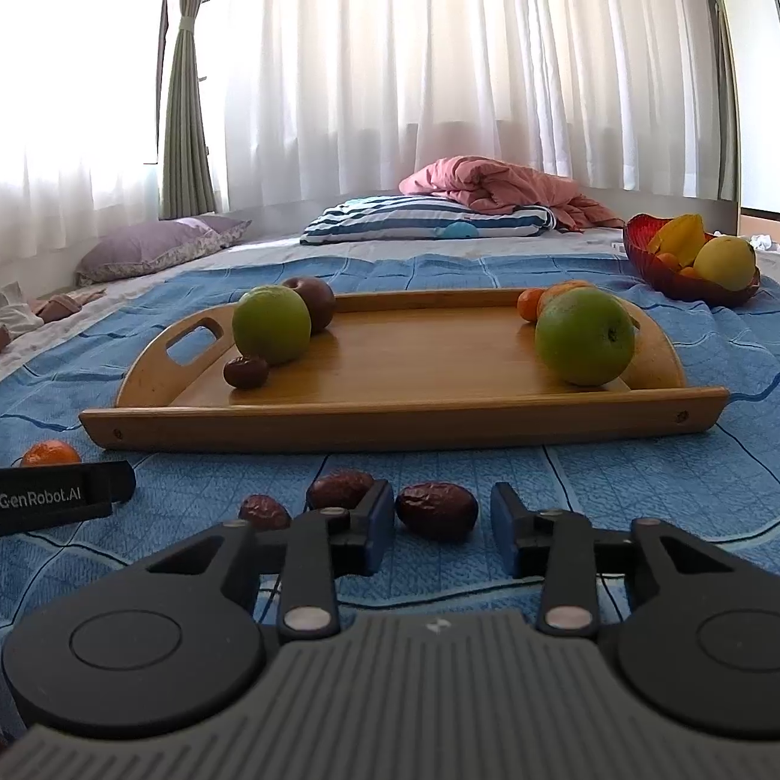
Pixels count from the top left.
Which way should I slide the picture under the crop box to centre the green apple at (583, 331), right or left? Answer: left
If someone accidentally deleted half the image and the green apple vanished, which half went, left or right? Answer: right
